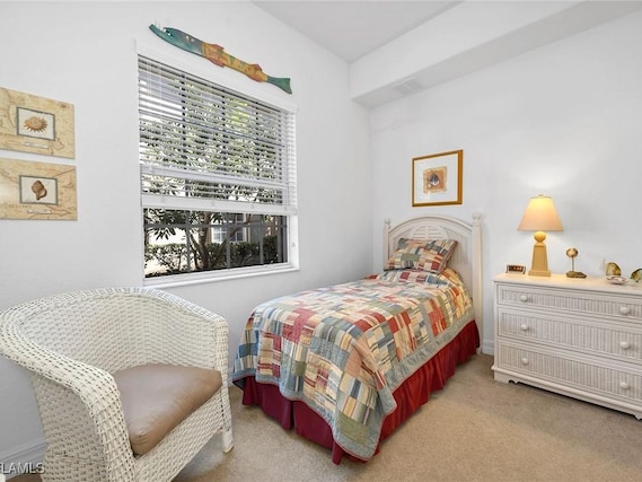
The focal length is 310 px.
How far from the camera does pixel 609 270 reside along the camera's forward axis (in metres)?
2.02

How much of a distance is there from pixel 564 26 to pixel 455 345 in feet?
8.34

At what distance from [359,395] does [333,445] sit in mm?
299

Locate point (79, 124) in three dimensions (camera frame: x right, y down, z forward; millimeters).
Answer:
(-1312, -633, 1702)

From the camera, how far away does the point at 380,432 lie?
5.10 ft

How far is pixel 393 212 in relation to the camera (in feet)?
11.5

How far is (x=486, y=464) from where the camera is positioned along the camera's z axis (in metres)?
1.46

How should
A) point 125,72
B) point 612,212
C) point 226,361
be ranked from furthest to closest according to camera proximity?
point 612,212
point 125,72
point 226,361

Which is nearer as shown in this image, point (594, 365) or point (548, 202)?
point (594, 365)

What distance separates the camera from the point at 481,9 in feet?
7.89

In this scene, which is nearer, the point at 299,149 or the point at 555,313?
the point at 555,313

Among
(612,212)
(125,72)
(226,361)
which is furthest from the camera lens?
(612,212)

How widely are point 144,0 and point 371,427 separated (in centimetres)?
278

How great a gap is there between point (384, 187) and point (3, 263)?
315cm

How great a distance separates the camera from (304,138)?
2901mm

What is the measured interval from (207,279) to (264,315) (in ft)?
1.96

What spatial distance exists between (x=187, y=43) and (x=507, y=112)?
262 centimetres

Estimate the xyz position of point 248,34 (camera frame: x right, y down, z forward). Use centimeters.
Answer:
(-58, -167, 249)

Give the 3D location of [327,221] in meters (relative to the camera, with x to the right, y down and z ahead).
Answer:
(0.07, -0.20, 3.14)

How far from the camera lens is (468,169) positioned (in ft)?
9.51

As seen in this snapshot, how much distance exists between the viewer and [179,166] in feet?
6.97

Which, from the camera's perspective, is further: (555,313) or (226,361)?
(555,313)

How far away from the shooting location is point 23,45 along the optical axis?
153 centimetres
